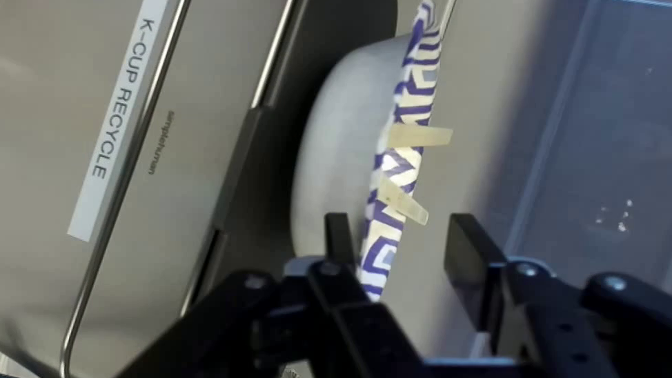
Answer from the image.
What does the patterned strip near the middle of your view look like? It has a bold purple and white geometric pattern.
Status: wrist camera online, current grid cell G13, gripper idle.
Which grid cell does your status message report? The status message reports grid cell G13.
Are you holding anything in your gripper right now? No, the gripper's jaws are open with nothing held between them.
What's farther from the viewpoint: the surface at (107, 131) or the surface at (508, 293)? I think the surface at (107, 131).
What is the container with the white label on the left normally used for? It is used for collecting used K-Cups for recycling.
